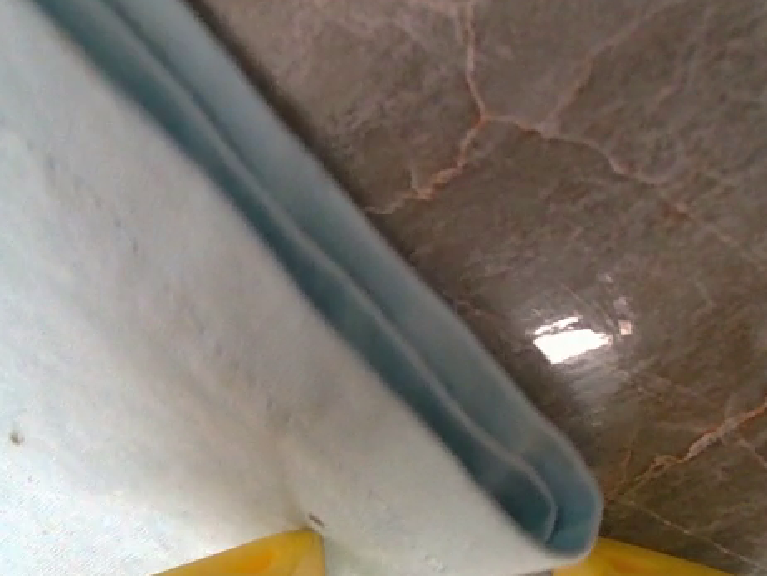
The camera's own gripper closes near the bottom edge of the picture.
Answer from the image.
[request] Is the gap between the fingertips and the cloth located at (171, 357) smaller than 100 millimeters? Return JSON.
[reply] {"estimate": true}
